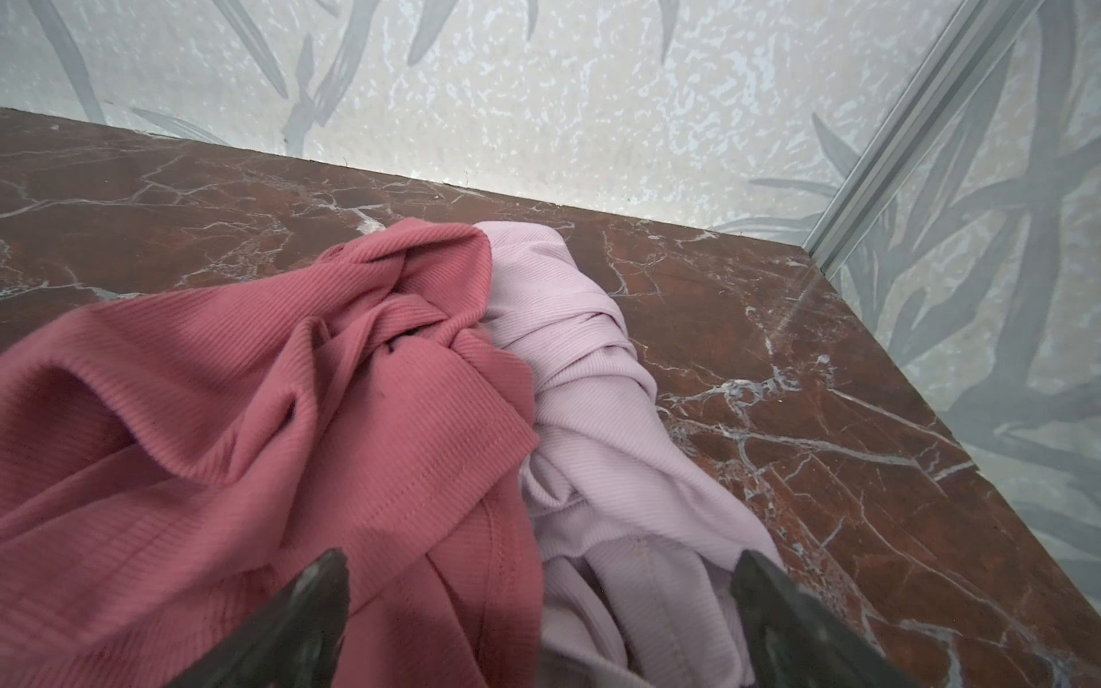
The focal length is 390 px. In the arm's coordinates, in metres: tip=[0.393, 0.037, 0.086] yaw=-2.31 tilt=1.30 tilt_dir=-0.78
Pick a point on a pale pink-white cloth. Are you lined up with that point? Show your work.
Pale pink-white cloth: pixel (644, 534)
Spot straight below the gripper: (516, 609)
Offset right in the image: about 0.048 m
Offset up in the image: about 0.028 m
Image right, in the arm's axes = (cos(yaw), sin(yaw)) = (cos(-2.31), sin(-2.31)) = (-0.674, -0.739)
Image up, in the arm's axes = (-sin(yaw), cos(yaw)) = (0.739, -0.674)
Move = offset right * image right + offset up * image up = 0.048 * (-0.674, -0.739) + 0.028 * (0.739, -0.674) = (-0.012, -0.054) m
Goal = tip + move = (0.393, 0.037) + (-0.012, -0.054) = (0.381, -0.017) m
Distance to move = sqrt((-0.012)^2 + (-0.054)^2) = 0.055 m
Lined up (within 0.02 m)? 0.055 >= 0.02, so no
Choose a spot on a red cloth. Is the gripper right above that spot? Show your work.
Red cloth: pixel (235, 428)
Spot straight below the gripper: (516, 609)
Offset right in the image: about -0.082 m
Offset up in the image: about 0.029 m
Image right, in the arm's axes = (cos(yaw), sin(yaw)) = (cos(-2.31), sin(-2.31)) = (-0.674, -0.739)
Image up, in the arm's axes = (-sin(yaw), cos(yaw)) = (0.739, -0.674)
Move = offset right * image right + offset up * image up = -0.082 * (-0.674, -0.739) + 0.029 * (0.739, -0.674) = (0.077, 0.041) m
Goal = tip + move = (0.393, 0.037) + (0.077, 0.041) = (0.470, 0.078) m
Distance to move = sqrt(0.077^2 + 0.041^2) = 0.087 m
Lined up (within 0.02 m)? 0.087 >= 0.02, so no
